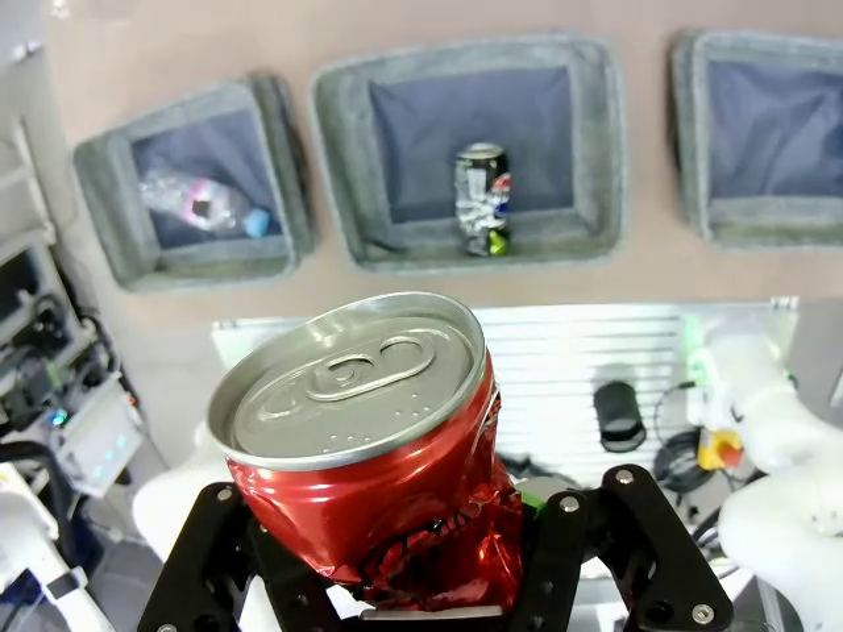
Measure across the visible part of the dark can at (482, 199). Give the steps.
True span ≈ 5.6 cm
Edges: (456, 199), (509, 199)
Apparent span = 509 - 456 = 53 px
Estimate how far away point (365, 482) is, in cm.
8.5
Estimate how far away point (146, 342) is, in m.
1.99
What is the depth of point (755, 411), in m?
0.55
